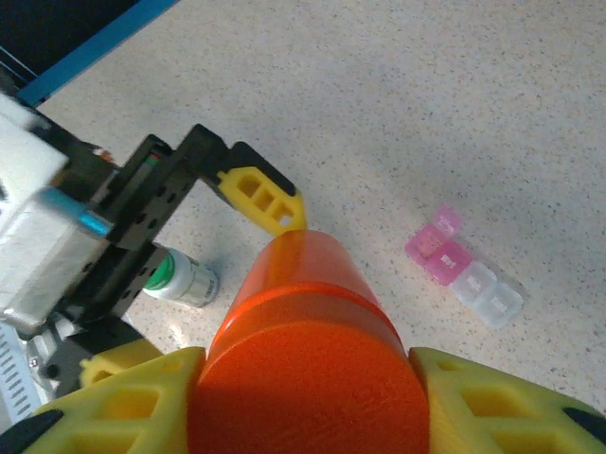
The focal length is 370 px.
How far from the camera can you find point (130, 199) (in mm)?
175

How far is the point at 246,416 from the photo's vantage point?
0.073 m

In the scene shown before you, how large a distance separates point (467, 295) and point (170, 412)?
337mm

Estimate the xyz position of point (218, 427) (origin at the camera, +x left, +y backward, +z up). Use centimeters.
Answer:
(1.7, -7.3, -3.9)

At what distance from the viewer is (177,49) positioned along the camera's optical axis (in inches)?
22.04

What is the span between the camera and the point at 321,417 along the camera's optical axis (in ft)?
0.241

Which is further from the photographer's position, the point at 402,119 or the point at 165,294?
the point at 402,119

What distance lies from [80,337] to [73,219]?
0.090m

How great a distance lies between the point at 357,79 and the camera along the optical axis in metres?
0.479

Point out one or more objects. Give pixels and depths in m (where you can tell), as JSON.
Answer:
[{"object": "green cap", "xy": [162, 273]}, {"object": "orange bottle", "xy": [308, 322], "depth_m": 0.071}]

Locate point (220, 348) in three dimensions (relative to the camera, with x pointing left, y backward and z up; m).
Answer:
(0.017, -0.075, -0.024)

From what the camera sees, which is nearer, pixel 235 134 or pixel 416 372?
pixel 416 372

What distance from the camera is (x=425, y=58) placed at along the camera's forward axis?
46.9 centimetres

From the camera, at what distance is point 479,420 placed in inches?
2.48

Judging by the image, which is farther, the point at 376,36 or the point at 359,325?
the point at 376,36

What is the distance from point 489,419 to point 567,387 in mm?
354

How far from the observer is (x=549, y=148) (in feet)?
1.319

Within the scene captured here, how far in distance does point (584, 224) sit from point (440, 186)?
144mm
